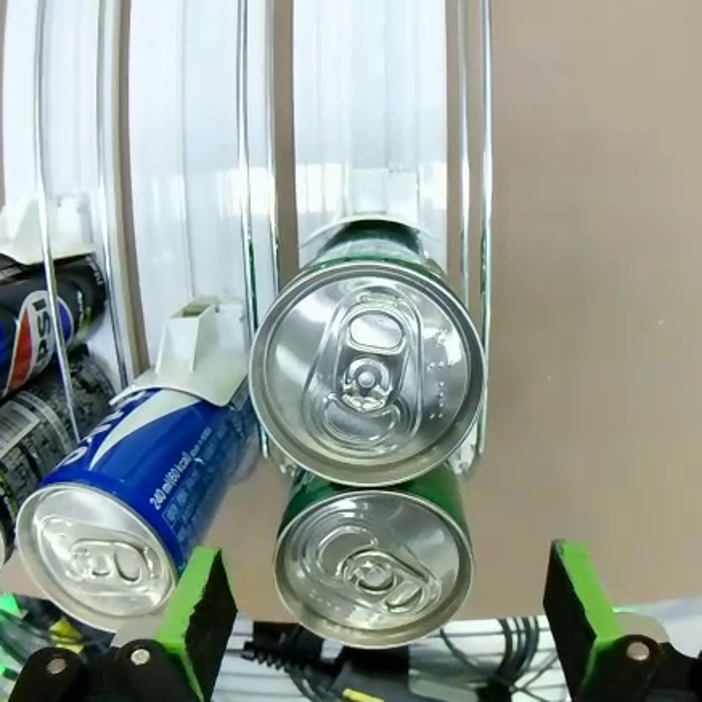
> need width of the green can at (371, 563)
Use centimeters.
5.0 centimeters.
> Need depth of the blue rack can at (114, 522) from the camera. Use centimeters.
13.6 centimeters.
> How far off is the green can at (371, 563) from whoever took this picture? Use centimeters.
13.9 centimeters.
